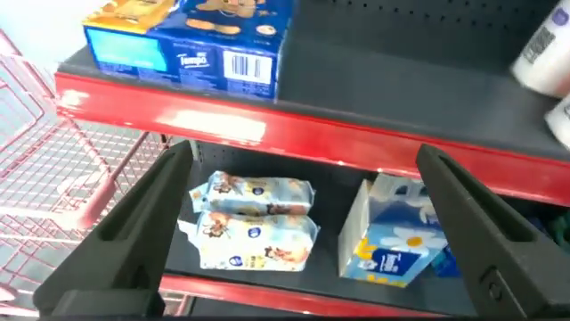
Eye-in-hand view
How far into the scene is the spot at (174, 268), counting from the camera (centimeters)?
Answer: The camera is 57.6 cm from the spot at (174, 268).
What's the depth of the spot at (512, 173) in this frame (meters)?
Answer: Around 0.263 m.
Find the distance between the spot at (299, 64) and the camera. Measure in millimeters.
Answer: The spot at (299, 64) sits about 315 mm away.
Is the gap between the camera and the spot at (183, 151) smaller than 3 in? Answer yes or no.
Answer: No.
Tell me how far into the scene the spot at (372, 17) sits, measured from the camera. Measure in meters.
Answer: The camera is 0.444 m from the spot at (372, 17).
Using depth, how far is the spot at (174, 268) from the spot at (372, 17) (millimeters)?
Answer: 574 mm
